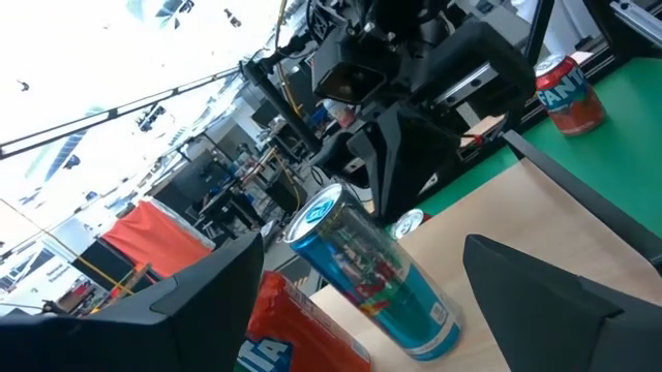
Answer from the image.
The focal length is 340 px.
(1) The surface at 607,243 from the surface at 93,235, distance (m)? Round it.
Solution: approx. 5.54 meters
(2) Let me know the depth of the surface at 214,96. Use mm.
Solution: approx. 5026 millimeters
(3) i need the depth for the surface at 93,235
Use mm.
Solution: approx. 4508 millimeters
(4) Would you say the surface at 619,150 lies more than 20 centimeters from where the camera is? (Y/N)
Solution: Y
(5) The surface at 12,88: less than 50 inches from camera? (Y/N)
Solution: N
